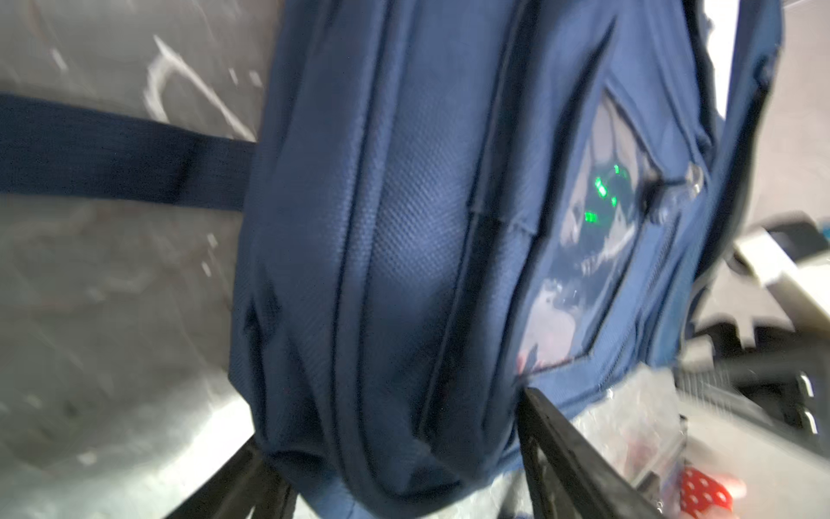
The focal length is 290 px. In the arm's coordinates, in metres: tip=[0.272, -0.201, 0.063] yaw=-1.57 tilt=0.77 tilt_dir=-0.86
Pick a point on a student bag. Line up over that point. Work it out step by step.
Student bag: at (404, 225)
Where the gripper would land: (342, 364)
Offset right in the picture: about -0.019 m, after correcting for the viewing angle (in raw pixels, the point is right of the landing spot)
Offset up in the picture: about 0.056 m
Picture right, in the arm's axes = (cos(yaw), sin(yaw)) = (cos(-1.57), sin(-1.57)) = (0.001, -1.000)
Picture up, in the arm's axes = (-sin(yaw), cos(yaw)) = (1.000, 0.001)
Move = offset right * picture right + offset up * picture up = -0.019 * (0.001, -1.000) + 0.056 * (1.000, 0.001) = (0.056, 0.019) m
New position = tip + move = (0.272, -0.201) + (0.056, 0.019) = (0.328, -0.182) m
Length of the move = sqrt(0.056^2 + 0.019^2) = 0.059 m
Lined up before the move (within 0.02 m)? 0.059 >= 0.02, so no
